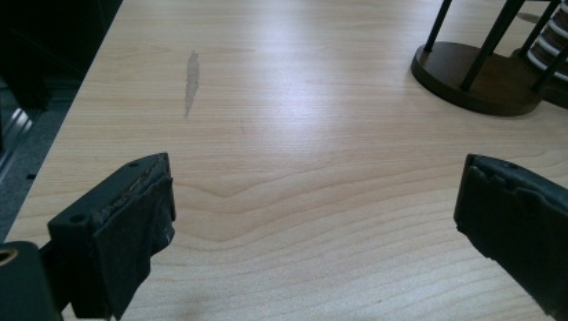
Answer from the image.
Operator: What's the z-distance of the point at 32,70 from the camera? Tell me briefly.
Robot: The point at 32,70 is at a depth of 1095mm.
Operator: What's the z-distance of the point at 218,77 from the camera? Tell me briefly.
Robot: The point at 218,77 is at a depth of 231mm.
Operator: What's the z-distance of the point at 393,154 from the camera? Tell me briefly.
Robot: The point at 393,154 is at a depth of 188mm.
